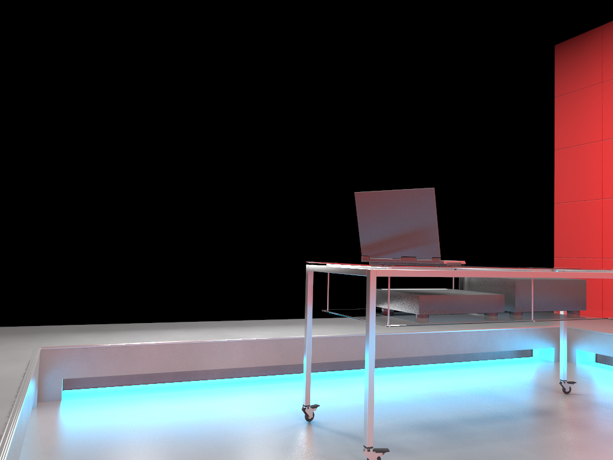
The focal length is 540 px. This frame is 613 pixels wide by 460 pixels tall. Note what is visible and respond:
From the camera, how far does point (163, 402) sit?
2551 millimetres

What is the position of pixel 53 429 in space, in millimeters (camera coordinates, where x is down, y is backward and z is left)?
(793, -2128, 1006)

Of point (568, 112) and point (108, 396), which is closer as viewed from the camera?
point (108, 396)

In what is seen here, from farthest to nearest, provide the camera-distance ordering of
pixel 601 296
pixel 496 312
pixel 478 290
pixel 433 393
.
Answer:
pixel 601 296, pixel 433 393, pixel 478 290, pixel 496 312

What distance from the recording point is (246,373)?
3115 mm

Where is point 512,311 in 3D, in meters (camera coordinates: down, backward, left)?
(0.35, -2.30, -0.89)

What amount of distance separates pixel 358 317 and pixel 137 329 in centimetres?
165

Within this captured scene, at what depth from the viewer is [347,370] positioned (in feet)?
11.0

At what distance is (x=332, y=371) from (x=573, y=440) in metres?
1.48

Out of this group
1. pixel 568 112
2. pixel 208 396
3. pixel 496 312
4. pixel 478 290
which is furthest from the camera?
pixel 568 112

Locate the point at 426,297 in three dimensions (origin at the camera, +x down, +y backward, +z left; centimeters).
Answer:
(27, -211, -47)

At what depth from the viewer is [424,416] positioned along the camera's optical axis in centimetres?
243

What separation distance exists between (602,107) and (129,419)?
4398 mm

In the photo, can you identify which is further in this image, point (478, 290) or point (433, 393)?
point (433, 393)

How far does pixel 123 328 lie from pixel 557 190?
12.9ft

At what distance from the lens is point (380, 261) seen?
84.3 inches

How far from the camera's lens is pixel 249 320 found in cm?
373

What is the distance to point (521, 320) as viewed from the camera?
2132 mm

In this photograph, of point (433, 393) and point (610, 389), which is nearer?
point (433, 393)

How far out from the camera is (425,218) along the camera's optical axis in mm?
1996

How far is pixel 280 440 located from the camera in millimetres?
2071

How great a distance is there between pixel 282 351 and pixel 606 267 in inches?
120

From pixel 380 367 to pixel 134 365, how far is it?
1.58m
